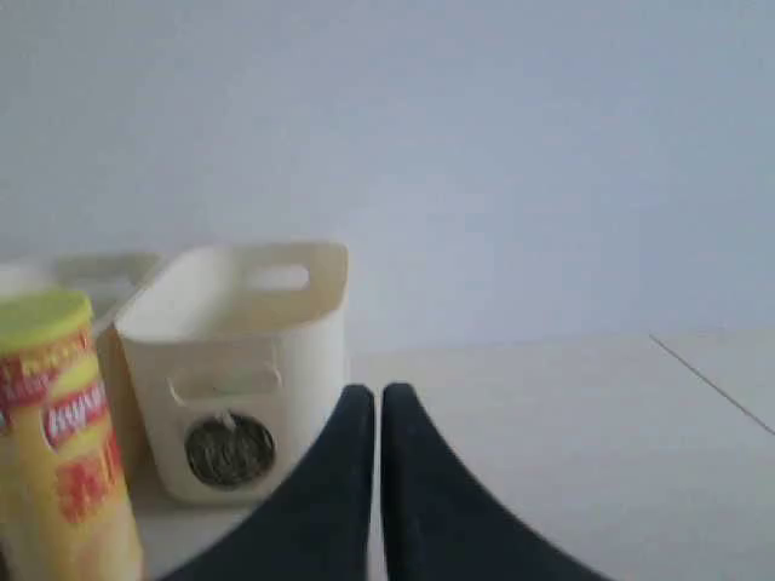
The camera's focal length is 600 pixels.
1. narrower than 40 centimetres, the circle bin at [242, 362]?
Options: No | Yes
Yes
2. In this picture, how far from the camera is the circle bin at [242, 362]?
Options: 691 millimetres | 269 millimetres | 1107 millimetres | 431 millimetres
431 millimetres
